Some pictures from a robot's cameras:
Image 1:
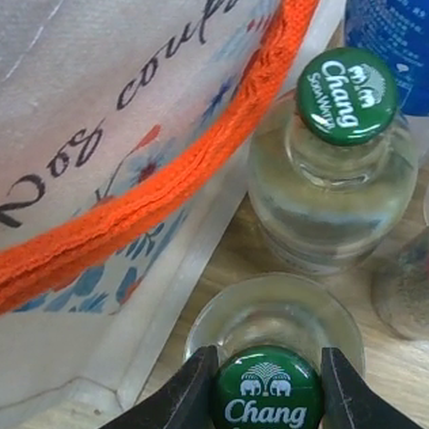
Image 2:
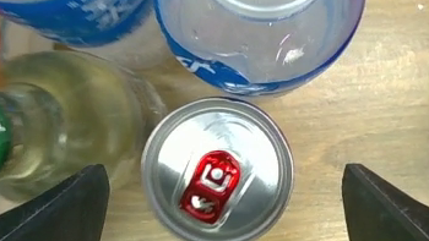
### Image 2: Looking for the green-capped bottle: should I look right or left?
left

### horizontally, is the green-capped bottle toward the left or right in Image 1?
right

